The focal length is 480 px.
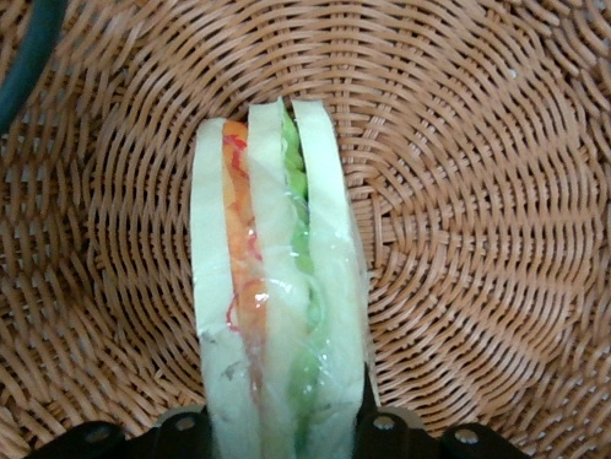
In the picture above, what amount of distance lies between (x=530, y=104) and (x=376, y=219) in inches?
2.96

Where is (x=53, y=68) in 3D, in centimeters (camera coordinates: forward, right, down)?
(17.8, -9.1, -5.9)

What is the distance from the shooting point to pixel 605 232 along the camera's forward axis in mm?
188

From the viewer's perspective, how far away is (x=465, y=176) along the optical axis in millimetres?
186

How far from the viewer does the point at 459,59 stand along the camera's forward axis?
0.181 meters

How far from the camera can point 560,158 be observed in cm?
18.5

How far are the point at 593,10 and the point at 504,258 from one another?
94 mm

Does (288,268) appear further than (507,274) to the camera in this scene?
No

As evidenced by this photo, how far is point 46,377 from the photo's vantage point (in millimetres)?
190

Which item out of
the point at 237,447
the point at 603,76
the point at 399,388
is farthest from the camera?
the point at 399,388

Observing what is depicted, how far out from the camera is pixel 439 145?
0.186 metres

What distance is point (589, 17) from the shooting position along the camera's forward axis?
0.162 meters

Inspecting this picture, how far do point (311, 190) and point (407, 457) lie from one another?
0.080m

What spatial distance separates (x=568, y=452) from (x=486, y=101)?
0.463 feet

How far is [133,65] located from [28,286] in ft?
0.312

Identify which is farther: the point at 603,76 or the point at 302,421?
the point at 603,76

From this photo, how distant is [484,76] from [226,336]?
13.6 centimetres

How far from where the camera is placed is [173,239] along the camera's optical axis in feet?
0.667

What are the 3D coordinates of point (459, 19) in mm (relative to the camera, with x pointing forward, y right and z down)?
(181, 60, -82)

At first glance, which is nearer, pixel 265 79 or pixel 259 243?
pixel 259 243

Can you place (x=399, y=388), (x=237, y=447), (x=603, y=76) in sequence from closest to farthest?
(x=237, y=447) → (x=603, y=76) → (x=399, y=388)

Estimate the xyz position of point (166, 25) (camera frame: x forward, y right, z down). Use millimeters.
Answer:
(190, -54, -80)

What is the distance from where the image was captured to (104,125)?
0.198m
